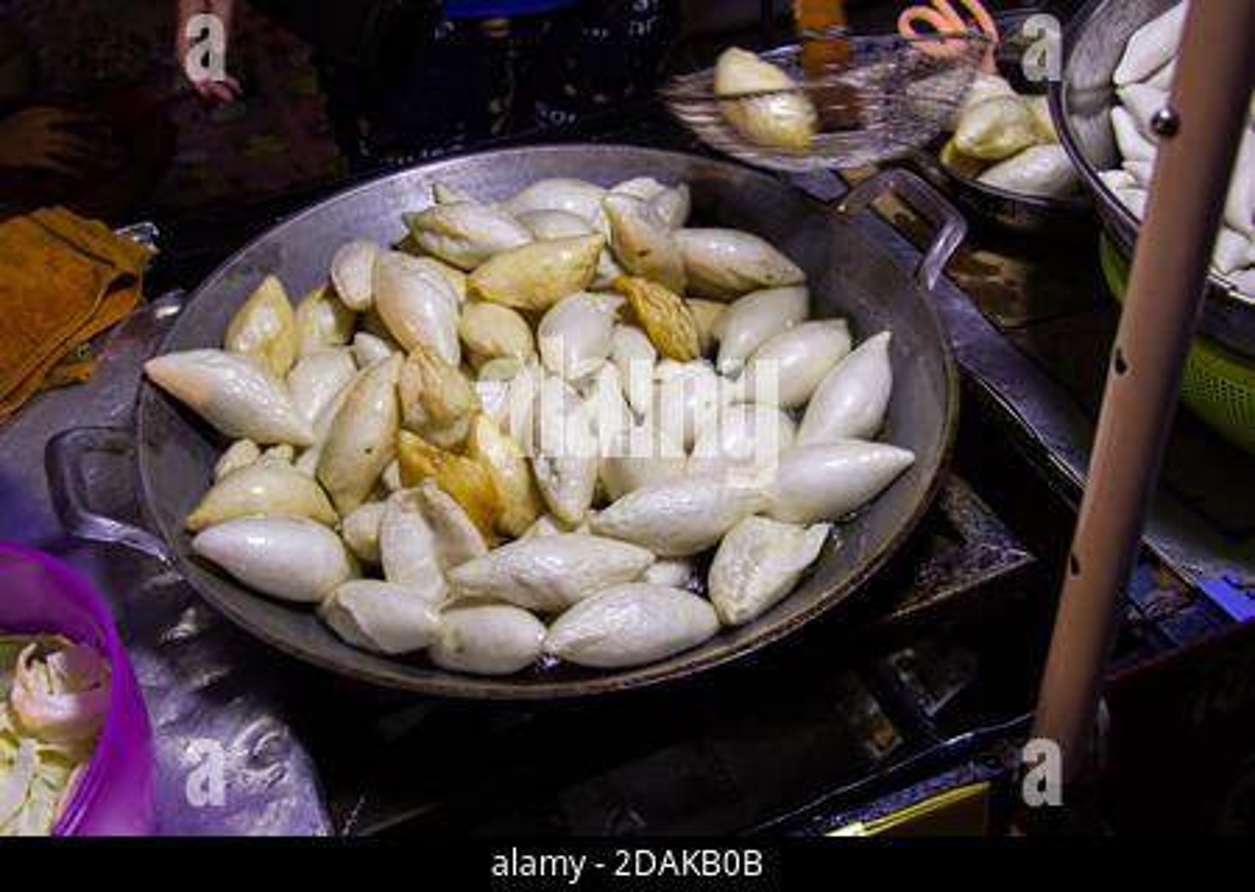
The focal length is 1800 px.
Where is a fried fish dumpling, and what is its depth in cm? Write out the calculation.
Pixel: (631, 625)
Edge pixels: (545, 639), (712, 614)
Size in the image = √((712 - 545)² + (639 - 614)²) = 169 px
Real size ≈ 9.6 cm
Depth = focal length · real size / size in the image = 1800 · 9.6 / 169 = 102.2 cm
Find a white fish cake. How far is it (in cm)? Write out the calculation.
Pixel: (550, 570)
Edge pixels: (450, 583), (651, 558)
Size in the image = √((651 - 450)² + (583 - 558)²) = 203 px
Real size ≈ 11.8 cm
Depth = focal length · real size / size in the image = 1800 · 11.8 / 203 = 104.6 cm
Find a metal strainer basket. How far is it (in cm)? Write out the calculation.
Pixel: (849, 101)
Edge pixels: (687, 126), (974, 76)
Size in the image = √((974 - 687)² + (126 - 76)²) = 291 px
Real size ≈ 20.1 cm
Depth = focal length · real size / size in the image = 1800 · 20.1 / 291 = 124.3 cm
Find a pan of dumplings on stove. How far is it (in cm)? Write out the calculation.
Pixel: (542, 422)
Edge pixels: (57, 480), (952, 363)
Size in the image = √((952 - 57)² + (480 - 363)²) = 903 px
Real size ≈ 57.2 cm
Depth = focal length · real size / size in the image = 1800 · 57.2 / 903 = 114.0 cm
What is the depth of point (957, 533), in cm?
113.2
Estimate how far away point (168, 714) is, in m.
1.08
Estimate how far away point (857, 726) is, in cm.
140.2
